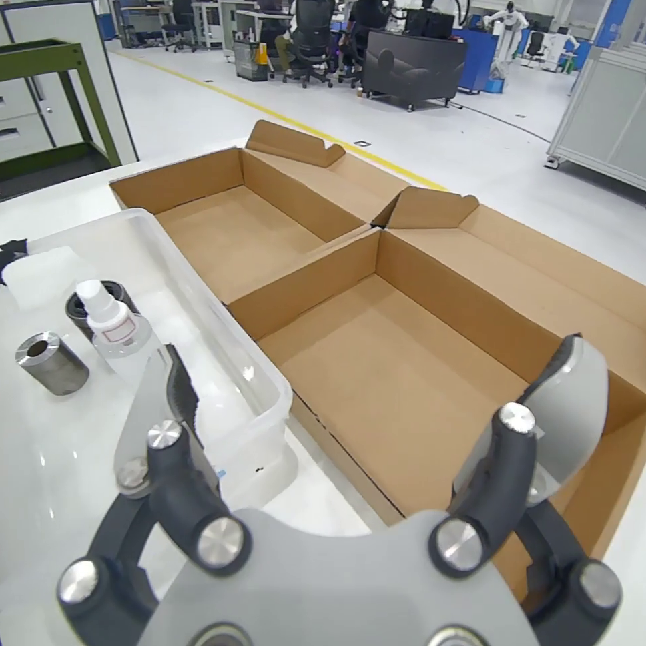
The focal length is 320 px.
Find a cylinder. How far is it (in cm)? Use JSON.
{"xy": [52, 362], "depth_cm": 27.4}
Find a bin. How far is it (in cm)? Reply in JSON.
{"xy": [207, 297], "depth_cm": 26.2}
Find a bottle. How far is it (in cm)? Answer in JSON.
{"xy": [116, 324], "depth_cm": 21.9}
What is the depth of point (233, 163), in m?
0.55
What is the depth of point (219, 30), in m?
4.57
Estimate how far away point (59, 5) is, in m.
1.10
